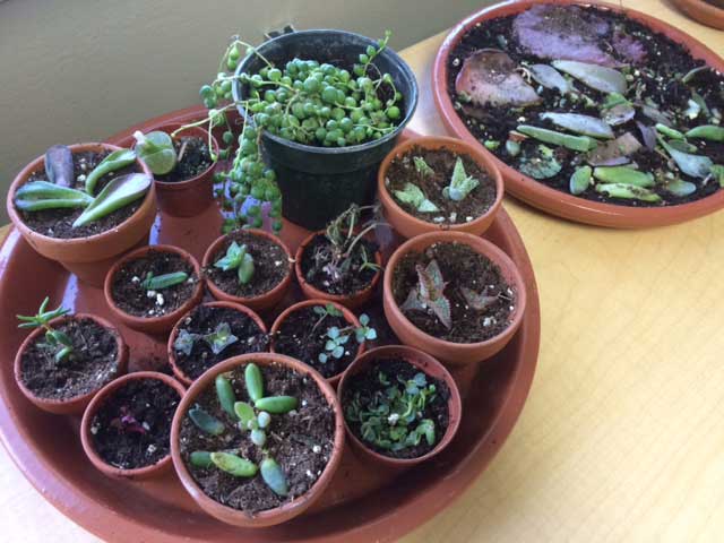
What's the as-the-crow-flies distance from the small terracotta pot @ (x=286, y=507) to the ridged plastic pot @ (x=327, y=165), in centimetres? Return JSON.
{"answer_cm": 17.5}
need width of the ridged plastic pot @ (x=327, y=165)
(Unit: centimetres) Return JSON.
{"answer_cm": 10.9}
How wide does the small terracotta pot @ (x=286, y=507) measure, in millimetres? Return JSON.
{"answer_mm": 72}
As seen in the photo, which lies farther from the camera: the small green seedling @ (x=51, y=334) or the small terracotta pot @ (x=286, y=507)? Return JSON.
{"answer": "small green seedling"}
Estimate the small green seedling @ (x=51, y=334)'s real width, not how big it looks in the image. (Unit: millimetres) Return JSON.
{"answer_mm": 28}
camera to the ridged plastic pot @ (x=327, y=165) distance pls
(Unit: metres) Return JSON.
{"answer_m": 0.414}
